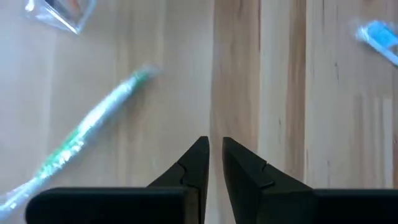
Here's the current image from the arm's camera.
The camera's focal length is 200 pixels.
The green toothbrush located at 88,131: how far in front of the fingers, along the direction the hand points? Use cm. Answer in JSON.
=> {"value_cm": 5.2}
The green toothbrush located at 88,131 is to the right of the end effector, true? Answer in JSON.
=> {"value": false}
